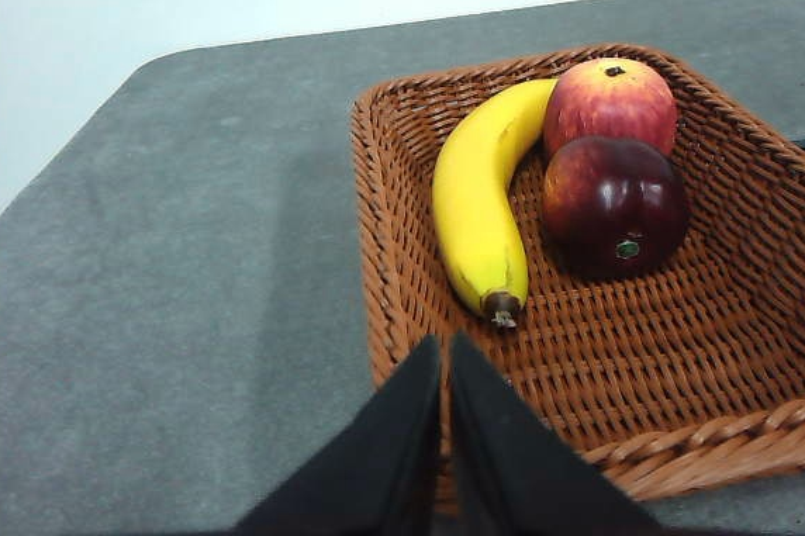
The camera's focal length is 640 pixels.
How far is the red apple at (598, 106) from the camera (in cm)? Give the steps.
Real size: about 6.4 cm
Endpoints: (547, 108), (675, 105)
Size in pixels = sqrt((675 - 547)^2 + (108 - 105)^2) = 128 px
Depth = focal length * real size / size in pixels = 640 * 6.4 / 128 = 32.0 cm
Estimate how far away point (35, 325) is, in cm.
32.2
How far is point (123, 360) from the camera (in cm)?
29.5
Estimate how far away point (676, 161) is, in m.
0.35
